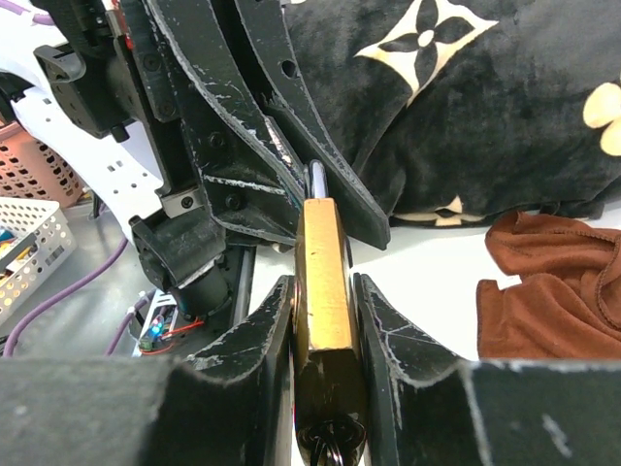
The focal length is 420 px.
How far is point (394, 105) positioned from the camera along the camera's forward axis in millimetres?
449

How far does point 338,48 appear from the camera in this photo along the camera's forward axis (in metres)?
0.469

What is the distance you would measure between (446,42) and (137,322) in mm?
491

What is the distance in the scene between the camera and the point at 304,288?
0.102m

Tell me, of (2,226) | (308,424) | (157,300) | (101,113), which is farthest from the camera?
(2,226)

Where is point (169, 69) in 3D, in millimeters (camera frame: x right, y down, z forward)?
(-55, -64, 166)

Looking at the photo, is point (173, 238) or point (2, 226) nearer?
point (173, 238)

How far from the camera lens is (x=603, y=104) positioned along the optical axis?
1.430 ft

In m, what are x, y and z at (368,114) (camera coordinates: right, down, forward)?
(0.065, -0.131, 0.460)

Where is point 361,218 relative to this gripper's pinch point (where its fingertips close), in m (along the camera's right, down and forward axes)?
(0.013, -0.023, 0.009)

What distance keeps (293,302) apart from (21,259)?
620mm

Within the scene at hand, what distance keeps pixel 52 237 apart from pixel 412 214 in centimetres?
52.2

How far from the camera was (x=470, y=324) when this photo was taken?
17.03 inches

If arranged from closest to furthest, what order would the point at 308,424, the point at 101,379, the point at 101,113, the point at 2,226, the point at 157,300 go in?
the point at 101,379
the point at 308,424
the point at 101,113
the point at 157,300
the point at 2,226

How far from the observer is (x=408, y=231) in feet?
1.826

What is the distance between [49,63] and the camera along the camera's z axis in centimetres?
28.7

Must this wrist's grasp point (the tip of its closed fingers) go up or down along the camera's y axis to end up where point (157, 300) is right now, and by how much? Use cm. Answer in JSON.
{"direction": "down", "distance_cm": 7.1}

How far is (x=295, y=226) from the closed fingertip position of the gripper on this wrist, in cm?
3.4

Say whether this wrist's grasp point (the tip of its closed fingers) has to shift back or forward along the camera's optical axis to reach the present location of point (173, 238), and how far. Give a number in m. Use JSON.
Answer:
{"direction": "forward", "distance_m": 0.275}

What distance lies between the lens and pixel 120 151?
44.8cm

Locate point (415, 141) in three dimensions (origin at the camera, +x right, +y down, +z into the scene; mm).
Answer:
(121, -105, 473)

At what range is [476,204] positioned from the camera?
50.6cm

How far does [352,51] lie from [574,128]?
26.1 cm

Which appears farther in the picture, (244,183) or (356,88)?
(356,88)

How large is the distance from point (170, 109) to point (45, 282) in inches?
22.66

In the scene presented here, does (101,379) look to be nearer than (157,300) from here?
Yes

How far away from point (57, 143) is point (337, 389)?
46.0 centimetres
